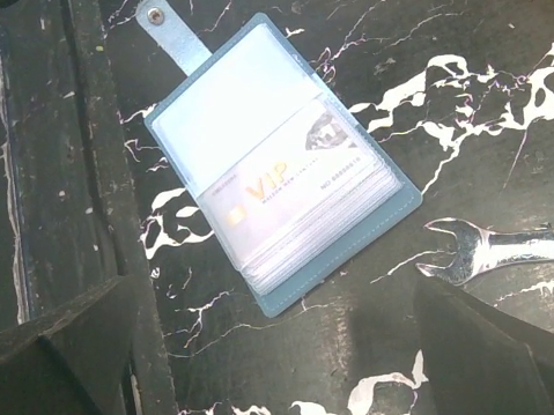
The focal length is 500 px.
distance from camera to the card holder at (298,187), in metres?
Approx. 0.27 m.

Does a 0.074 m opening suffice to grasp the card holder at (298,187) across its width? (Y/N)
N.

